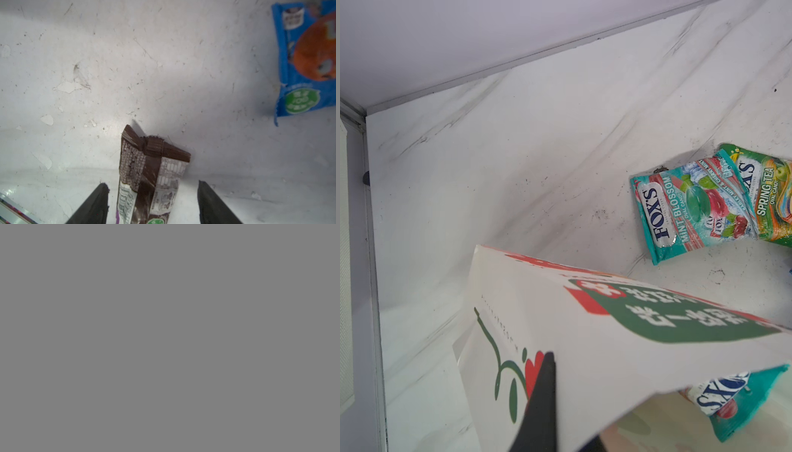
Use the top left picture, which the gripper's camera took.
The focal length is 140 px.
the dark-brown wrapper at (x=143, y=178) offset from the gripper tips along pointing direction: 0.4 inches
